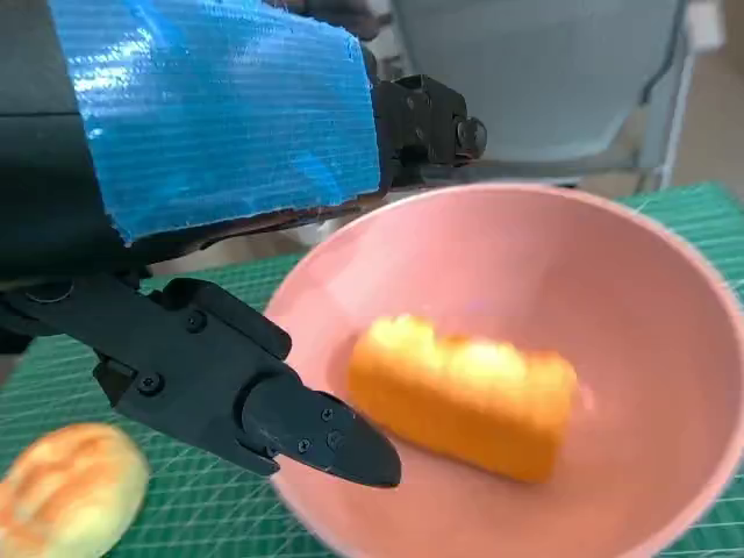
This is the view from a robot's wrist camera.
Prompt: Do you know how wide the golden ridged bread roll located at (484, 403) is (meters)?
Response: about 0.058 meters

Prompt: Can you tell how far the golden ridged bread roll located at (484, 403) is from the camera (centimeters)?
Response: about 21.3 centimeters

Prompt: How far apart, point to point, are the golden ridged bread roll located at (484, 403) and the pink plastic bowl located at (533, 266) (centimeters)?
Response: about 8.9 centimeters

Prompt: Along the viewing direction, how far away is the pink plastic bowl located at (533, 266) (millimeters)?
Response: about 258 millimeters

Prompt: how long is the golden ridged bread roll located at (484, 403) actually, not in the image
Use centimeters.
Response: about 10.9 centimeters

